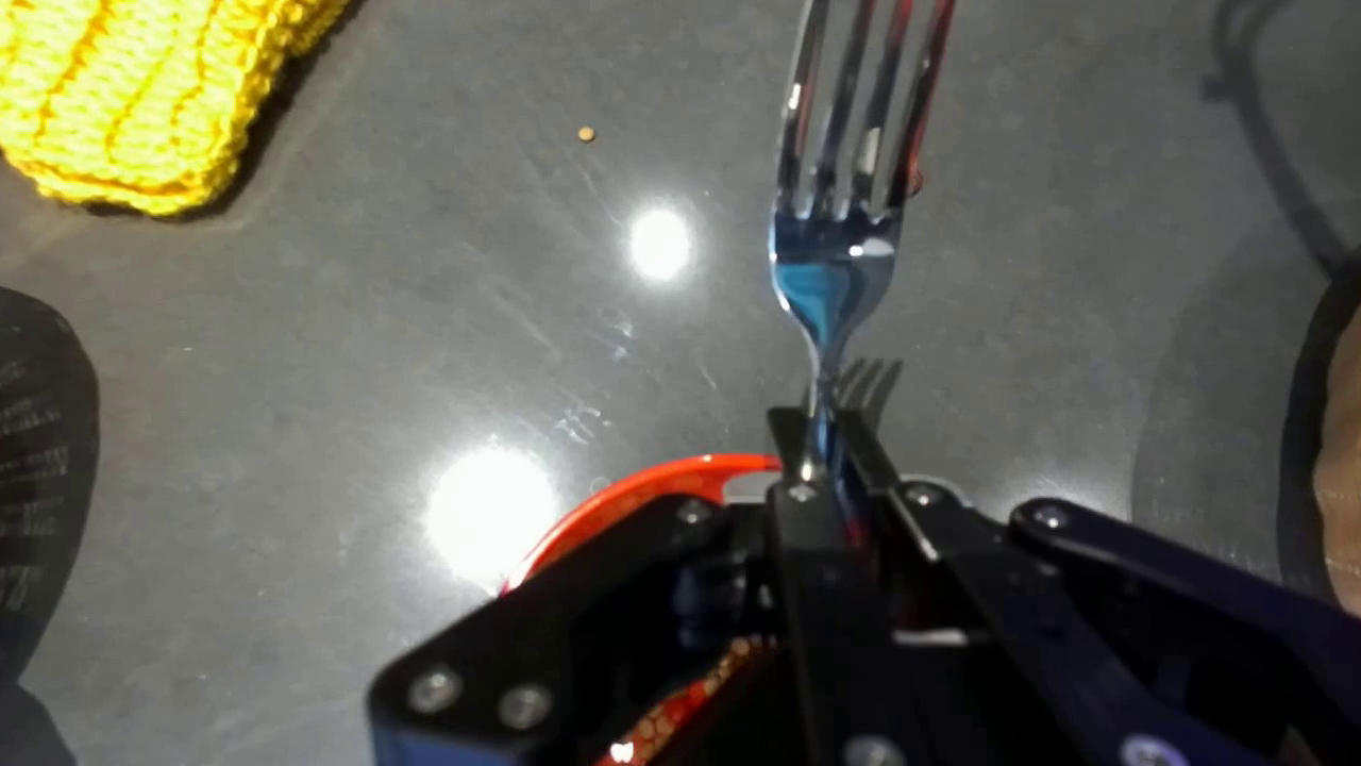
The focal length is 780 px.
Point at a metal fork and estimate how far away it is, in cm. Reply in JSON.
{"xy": [834, 237], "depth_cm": 14.9}
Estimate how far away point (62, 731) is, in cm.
23.0
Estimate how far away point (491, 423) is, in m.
0.26
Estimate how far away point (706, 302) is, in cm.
27.4
